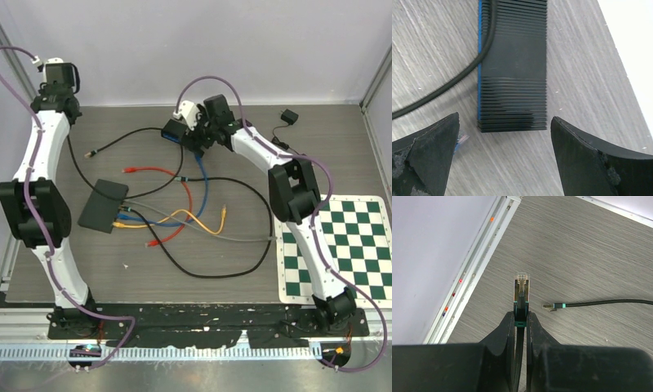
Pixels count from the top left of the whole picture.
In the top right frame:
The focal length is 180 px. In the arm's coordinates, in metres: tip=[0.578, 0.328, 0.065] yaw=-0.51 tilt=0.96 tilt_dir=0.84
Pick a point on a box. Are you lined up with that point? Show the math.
Box: pixel (516, 61)
Spot straight below the gripper: (498, 117)
Offset right in the image ≈ 0.015 m
Offset up in the image ≈ 0.052 m
Image right, in the arm's axes = (cos(yaw), sin(yaw)) = (cos(-0.51), sin(-0.51)) = (0.873, -0.488)
Image up, in the arm's axes = (-sin(yaw), cos(yaw)) = (0.488, 0.873)
Move = offset right * image right + offset up * image up = 0.015 * (0.873, -0.488) + 0.052 * (0.488, 0.873) = (0.038, 0.038) m
Target = tip + move = (0.578, 0.328) + (0.038, 0.038) = (0.616, 0.366) m
Distance to move = sqrt(0.038^2 + 0.038^2) = 0.054 m
Lined up (within 0.02 m)? 0.054 >= 0.02, so no
